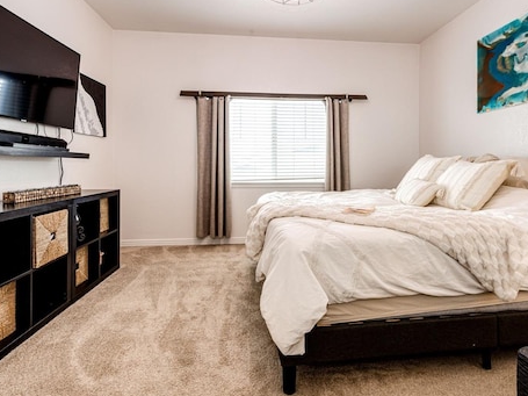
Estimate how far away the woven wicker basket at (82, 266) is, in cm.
267.4
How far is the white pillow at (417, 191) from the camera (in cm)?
263.0
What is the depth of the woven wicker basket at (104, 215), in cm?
303.5
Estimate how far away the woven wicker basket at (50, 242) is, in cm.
217.4
